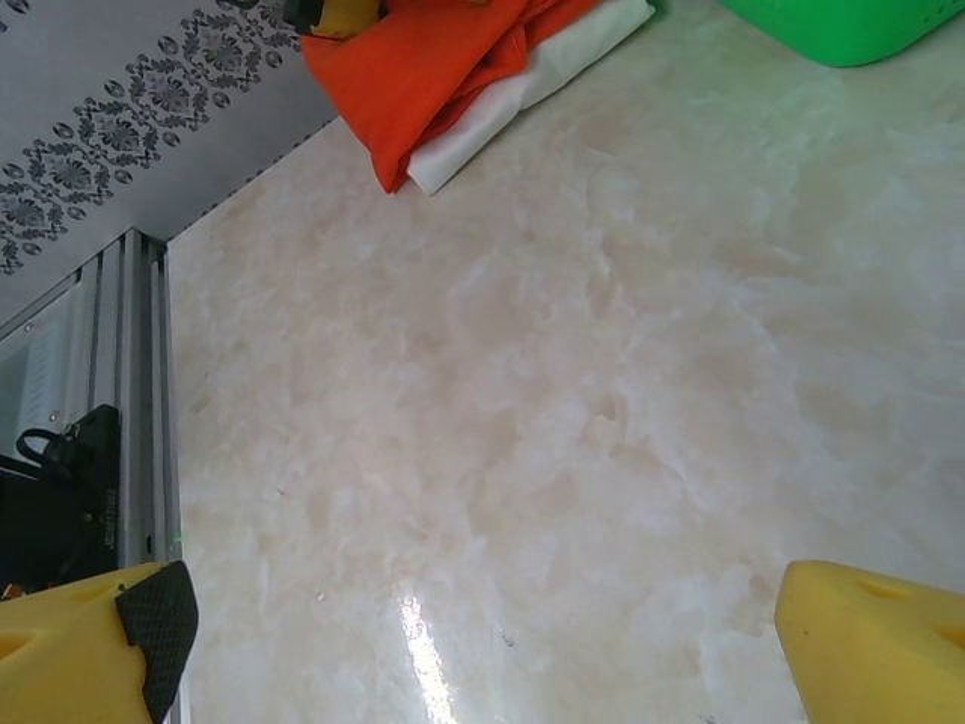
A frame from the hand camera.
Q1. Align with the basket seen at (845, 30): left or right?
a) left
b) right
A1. b) right

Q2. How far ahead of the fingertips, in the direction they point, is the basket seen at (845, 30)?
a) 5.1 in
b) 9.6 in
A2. b) 9.6 in

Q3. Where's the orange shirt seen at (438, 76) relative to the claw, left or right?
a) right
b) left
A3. b) left

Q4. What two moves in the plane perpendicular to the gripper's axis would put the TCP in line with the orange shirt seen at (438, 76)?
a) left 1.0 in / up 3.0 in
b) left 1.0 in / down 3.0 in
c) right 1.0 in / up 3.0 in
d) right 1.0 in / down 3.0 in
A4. a) left 1.0 in / up 3.0 in

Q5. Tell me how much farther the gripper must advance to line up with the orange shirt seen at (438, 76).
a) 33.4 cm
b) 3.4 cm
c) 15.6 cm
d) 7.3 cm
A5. a) 33.4 cm

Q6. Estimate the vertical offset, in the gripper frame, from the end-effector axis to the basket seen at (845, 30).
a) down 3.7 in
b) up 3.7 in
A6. b) up 3.7 in

